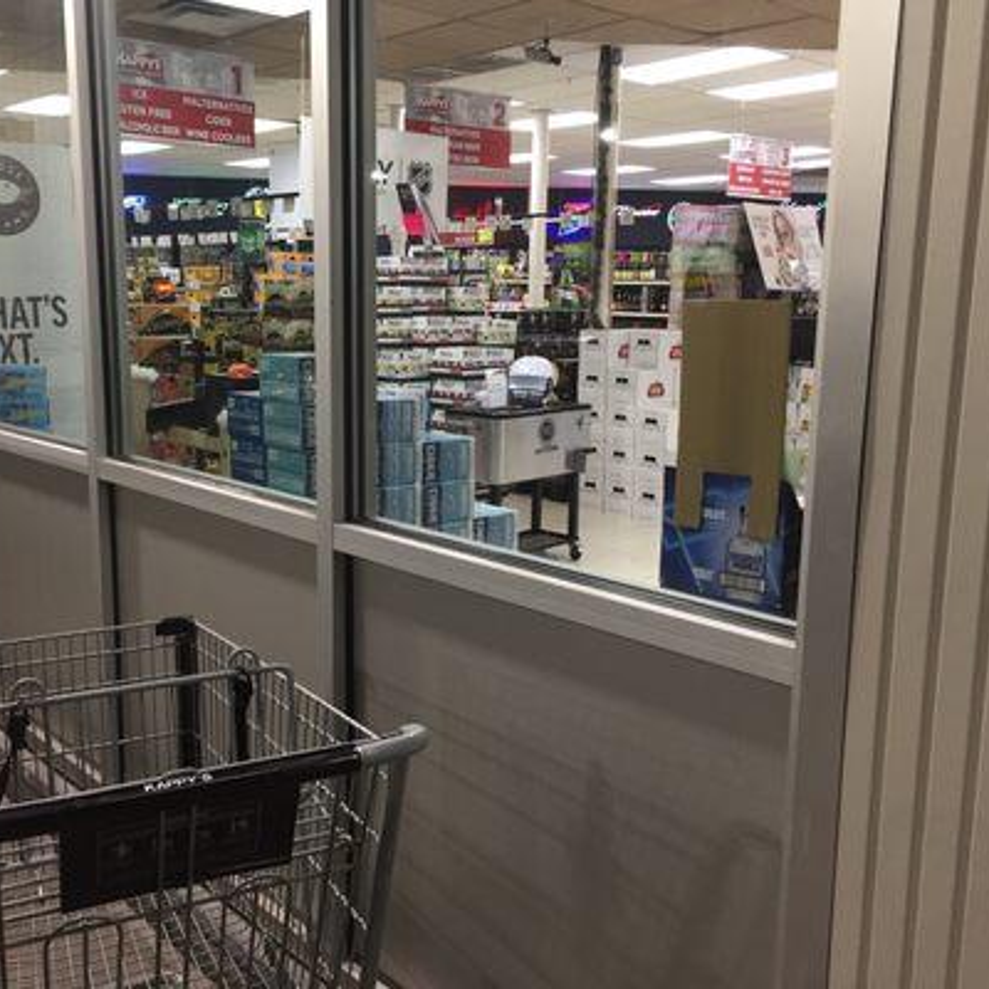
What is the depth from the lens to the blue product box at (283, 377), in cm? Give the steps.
Edge pixels: (258, 377), (315, 377)
Actual span across the view ≈ 14.1 cm
Span in pixels = 315 - 258 = 57 px
Focal length ≈ 1140 px
Depth = focal length * actual span / span in pixels = 1140 * 14.1 / 57 = 282.0 cm
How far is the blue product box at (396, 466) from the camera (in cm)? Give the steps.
Edge pixels: (377, 463), (421, 463)
Actual span across the view ≈ 9.9 cm
Span in pixels = 421 - 377 = 44 px
Depth = focal length * actual span / span in pixels = 1140 * 9.9 / 44 = 256.5 cm
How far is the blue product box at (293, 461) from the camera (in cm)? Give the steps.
Edge pixels: (266, 458), (315, 461)
Actual span across the view ≈ 12.3 cm
Span in pixels = sqrt((315 - 266)^2 + (461 - 458)^2) = 49 px
Depth = focal length * actual span / span in pixels = 1140 * 12.3 / 49 = 286.2 cm
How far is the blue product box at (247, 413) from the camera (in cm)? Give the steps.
Edge pixels: (245, 391), (245, 437)
Actual span across the view ≈ 12.3 cm
Span in pixels = 437 - 391 = 46 px
Depth = focal length * actual span / span in pixels = 1140 * 12.3 / 46 = 304.8 cm
